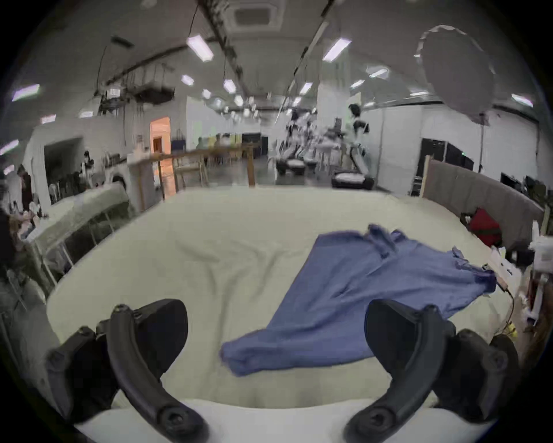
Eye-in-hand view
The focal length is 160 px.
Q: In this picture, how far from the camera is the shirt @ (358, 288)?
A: Depth: 34.6 cm.
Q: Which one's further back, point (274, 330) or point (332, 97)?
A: Point (332, 97).
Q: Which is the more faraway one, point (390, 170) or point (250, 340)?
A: Point (390, 170), I'd say.
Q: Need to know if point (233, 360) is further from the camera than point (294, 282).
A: No.
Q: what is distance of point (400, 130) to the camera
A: Somewhere near 207.4 cm.
